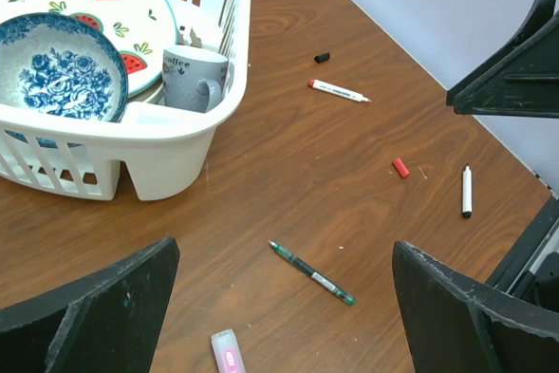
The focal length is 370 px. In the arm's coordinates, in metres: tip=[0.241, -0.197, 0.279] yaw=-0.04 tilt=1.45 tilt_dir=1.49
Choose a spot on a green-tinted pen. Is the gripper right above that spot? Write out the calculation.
Green-tinted pen: pixel (280, 249)
Going straight down, the gripper lands at: (214, 360)
Gap right in the picture ≈ 0.061 m
Gap up in the picture ≈ 0.125 m
Picture right, in the arm's axes = (cos(yaw), sin(yaw)) = (cos(-0.04), sin(-0.04)) = (0.999, -0.040)
Picture up, in the arm's axes = (-sin(yaw), cos(yaw)) = (0.040, 0.999)
Move = gap right × picture right + gap up × picture up = 0.061 × (0.999, -0.040) + 0.125 × (0.040, 0.999) = (0.066, 0.122) m
Target = tip + move = (0.241, -0.197) + (0.066, 0.122) = (0.307, -0.075) m
Length of the move = √(0.066² + 0.122²) = 0.139 m
Lined up (within 0.02 m)? 0.139 ≥ 0.02, so no
